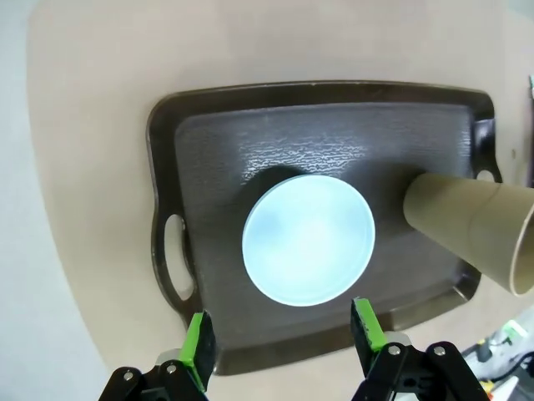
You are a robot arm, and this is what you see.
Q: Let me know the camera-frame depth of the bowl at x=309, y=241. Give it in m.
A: It's 0.279 m away.
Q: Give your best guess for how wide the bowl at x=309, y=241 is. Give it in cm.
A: Maybe 12.2 cm.
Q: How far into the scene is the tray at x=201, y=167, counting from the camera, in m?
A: I'd estimate 0.262 m.
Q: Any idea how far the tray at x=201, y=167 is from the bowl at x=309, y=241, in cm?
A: It comes to 11.9 cm.
